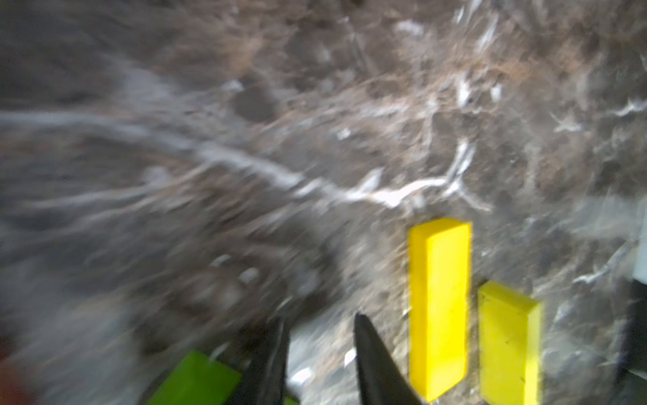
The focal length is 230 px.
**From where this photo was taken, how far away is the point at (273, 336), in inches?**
About 3.2 inches

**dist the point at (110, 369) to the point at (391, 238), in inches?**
About 4.5 inches

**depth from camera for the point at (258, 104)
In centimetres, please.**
About 8.1 centimetres

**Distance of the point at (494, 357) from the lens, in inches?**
About 5.7 inches

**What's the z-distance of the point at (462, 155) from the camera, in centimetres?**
About 12.8 centimetres

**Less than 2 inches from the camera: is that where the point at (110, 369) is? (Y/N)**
N

